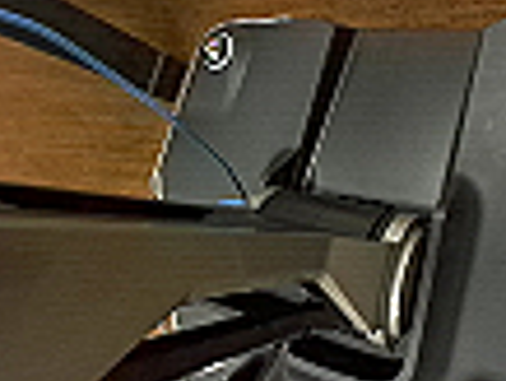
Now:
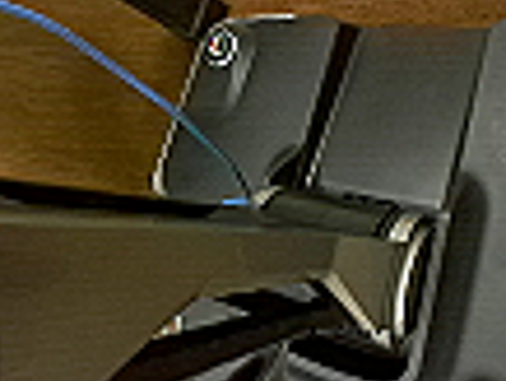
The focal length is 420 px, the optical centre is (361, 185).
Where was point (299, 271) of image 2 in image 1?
[292, 272]
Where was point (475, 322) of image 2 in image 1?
[470, 323]
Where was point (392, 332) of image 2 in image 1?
[387, 332]
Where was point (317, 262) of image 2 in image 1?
[311, 263]
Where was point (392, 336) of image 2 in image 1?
[387, 337]
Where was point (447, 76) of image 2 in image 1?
[442, 78]
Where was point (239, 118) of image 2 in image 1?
[235, 121]
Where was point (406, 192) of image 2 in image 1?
[401, 192]
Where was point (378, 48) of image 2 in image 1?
[373, 51]
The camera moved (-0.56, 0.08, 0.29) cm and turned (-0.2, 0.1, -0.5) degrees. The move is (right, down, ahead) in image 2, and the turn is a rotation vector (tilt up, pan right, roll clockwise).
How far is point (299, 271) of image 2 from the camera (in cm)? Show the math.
In image 1: (292, 272)
Lens distortion: small
Corrected for the turn = (292, 272) rotated by (0.2, -0.1, 0.5) degrees = (291, 270)
Disparity in x = 291 - 299 = -8 px, too small to triangulate
Estimated depth ≈ 23.9 cm
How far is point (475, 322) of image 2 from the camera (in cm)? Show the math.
In image 1: (470, 323)
Lens distortion: small
Corrected for the turn = (470, 323) rotated by (0.2, -0.1, 0.5) degrees = (468, 322)
Disparity in x = 468 - 475 = -7 px, too small to triangulate
Estimated depth ≈ 38.4 cm
